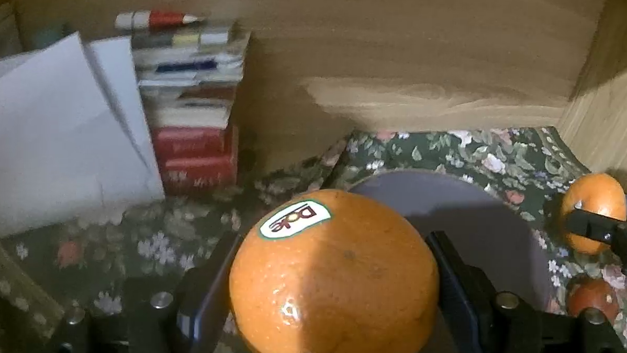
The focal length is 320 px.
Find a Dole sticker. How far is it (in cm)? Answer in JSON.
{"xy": [302, 215], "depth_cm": 9.0}
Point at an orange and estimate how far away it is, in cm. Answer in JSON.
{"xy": [334, 281], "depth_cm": 7.3}
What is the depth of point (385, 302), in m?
0.073
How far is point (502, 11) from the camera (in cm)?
32.3
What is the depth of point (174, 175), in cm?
24.5
